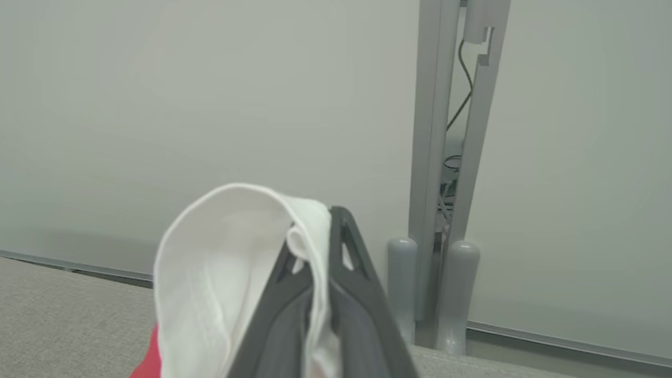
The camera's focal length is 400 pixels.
Compute the depth of the spot at (22, 334) in camera coordinates. In cm, please. Return JSON.
=> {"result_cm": 29.2}
Estimate, in the real 3D scene, the distance from the spot at (79, 303) to the spot at (88, 297). In cm, please. Return JSON.
=> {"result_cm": 0.8}
Estimate the distance between the camera and the spot at (32, 298). In cm, please. Return JSON.
=> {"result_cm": 32.2}
Of the spot at (2, 271) and the spot at (73, 343), which one is farther from the camera? Return JSON.
=> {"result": "spot at (2, 271)"}
Please verify whether the lens is less than 70 centimetres from the spot at (88, 297). Return JSON.
=> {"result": true}
Estimate depth: the spot at (79, 303). In cm, please. Return JSON.
=> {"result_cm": 31.9}
How far is the spot at (2, 271) from the spot at (22, 334) (cm)? Return JSON.
=> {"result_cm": 9.6}
